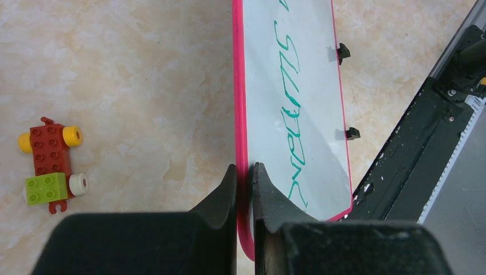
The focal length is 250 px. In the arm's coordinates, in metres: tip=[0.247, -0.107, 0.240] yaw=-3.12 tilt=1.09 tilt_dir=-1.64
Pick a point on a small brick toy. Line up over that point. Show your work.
Small brick toy: at (54, 186)
Where the gripper would land: (221, 182)
Gap right in the picture: about -0.195 m
Gap up in the picture: about -0.009 m
Picture right, in the arm's axes = (cos(yaw), sin(yaw)) = (cos(-3.12), sin(-3.12)) = (-1.000, -0.022)
Picture up, in the arm's axes = (-sin(yaw), cos(yaw)) = (0.022, -1.000)
Move = gap right * picture right + gap up * picture up = -0.195 * (-1.000, -0.022) + (-0.009) * (0.022, -1.000) = (0.195, 0.013) m
Goal = tip + move = (0.247, -0.107) + (0.195, 0.013) = (0.442, -0.094) m
Distance to move = sqrt(0.195^2 + 0.013^2) = 0.195 m
Lined up already (within 0.02 m)? 0.195 >= 0.02, so no
